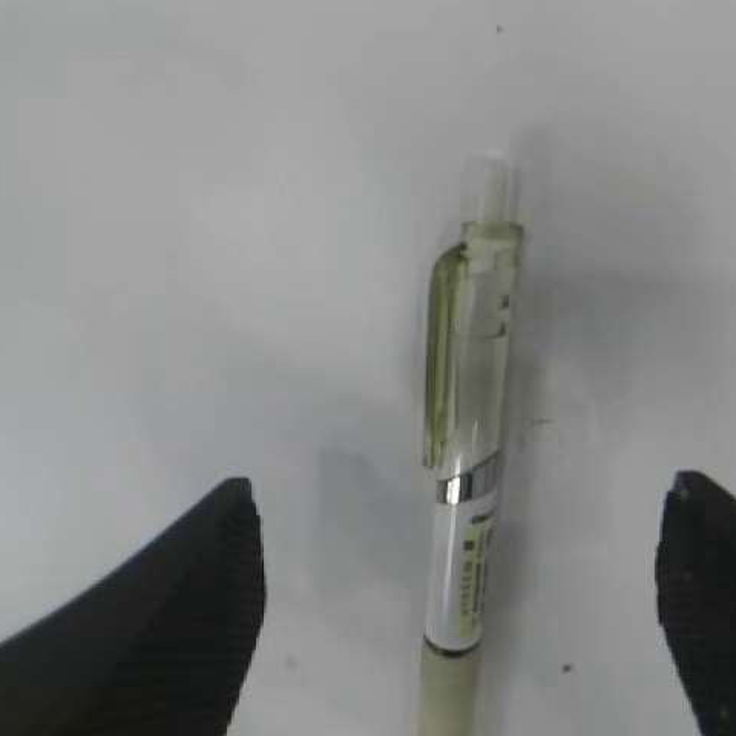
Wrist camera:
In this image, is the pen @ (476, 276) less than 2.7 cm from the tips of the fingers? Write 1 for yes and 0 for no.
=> 0
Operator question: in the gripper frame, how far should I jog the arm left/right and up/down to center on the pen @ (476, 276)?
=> 0.4 cm right, 2.9 cm up
